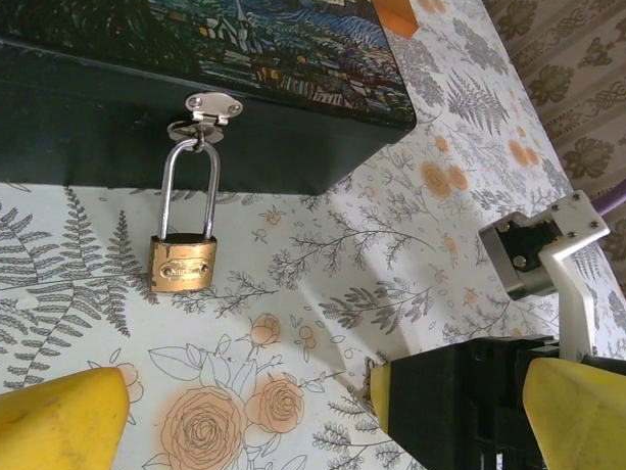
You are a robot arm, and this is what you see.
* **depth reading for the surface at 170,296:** 19.4 cm
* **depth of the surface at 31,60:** 11.7 cm
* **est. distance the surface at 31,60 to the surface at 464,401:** 20.3 cm
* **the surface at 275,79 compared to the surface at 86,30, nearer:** the surface at 86,30
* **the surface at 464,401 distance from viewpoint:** 17.4 cm
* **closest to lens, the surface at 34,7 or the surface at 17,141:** the surface at 34,7
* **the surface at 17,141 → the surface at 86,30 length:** 5.5 cm
